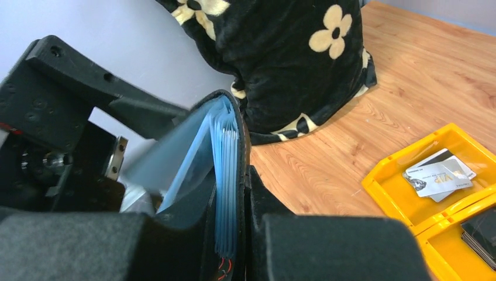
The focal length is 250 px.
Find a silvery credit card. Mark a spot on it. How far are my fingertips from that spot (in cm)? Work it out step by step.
Where the fingertips would meet: pixel (235, 172), depth: about 14.9 cm
Silvery credit card: pixel (438, 178), depth: about 44.4 cm
Ahead = object depth - fingertip depth = 44.4 - 14.9 = 29.5 cm
Right of the fingertips: about 34.9 cm
Down from the fingertips: about 5.0 cm
Total distance = sqrt(ahead^2 + right^2 + down^2) = sqrt(29.5^2 + 34.9^2 + 5.0^2) = 46.0 cm
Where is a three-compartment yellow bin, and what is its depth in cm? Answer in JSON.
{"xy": [433, 219], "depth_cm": 37.1}
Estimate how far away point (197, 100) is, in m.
0.67
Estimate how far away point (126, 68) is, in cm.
52.2
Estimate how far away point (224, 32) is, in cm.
44.2
